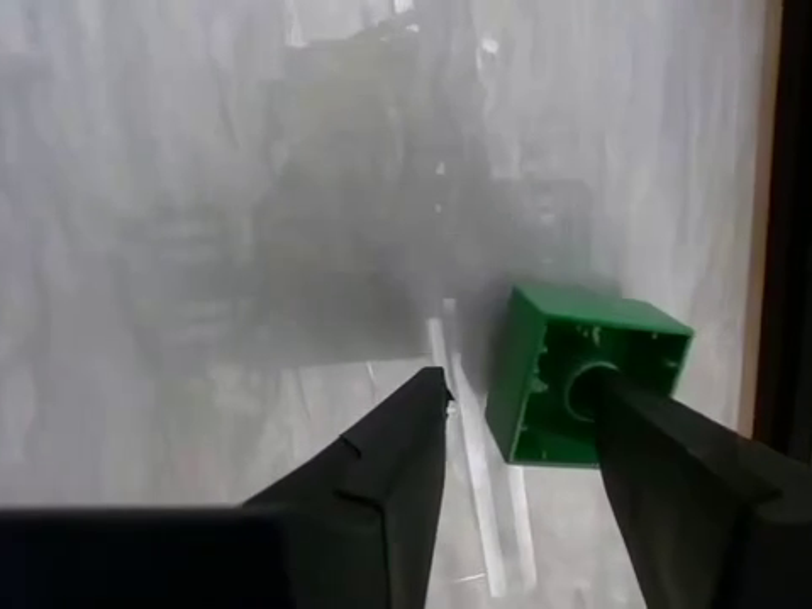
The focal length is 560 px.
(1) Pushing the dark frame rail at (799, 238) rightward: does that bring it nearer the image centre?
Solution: no
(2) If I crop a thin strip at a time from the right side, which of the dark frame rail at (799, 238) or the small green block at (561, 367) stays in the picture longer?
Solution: the small green block
